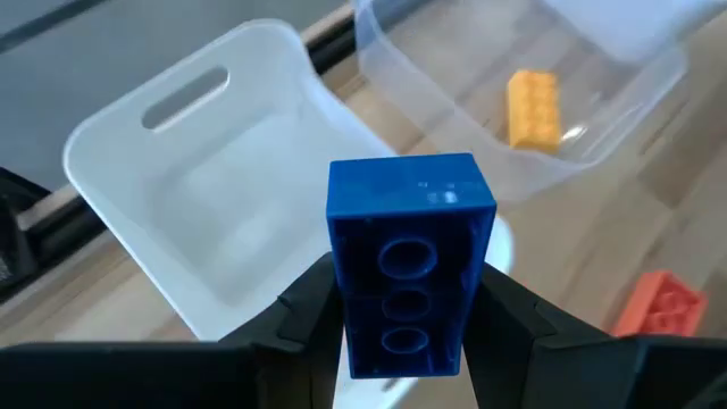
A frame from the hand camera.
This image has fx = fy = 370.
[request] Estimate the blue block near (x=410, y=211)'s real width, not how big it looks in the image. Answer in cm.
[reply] Around 3 centimetres, I'd say.
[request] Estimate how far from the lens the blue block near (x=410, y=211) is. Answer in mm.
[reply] Roughly 68 millimetres from the viewpoint.
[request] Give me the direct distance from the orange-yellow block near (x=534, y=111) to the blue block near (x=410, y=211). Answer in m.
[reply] Straight line: 0.25 metres.
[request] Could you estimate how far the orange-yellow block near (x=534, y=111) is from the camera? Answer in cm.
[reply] Roughly 28 centimetres.
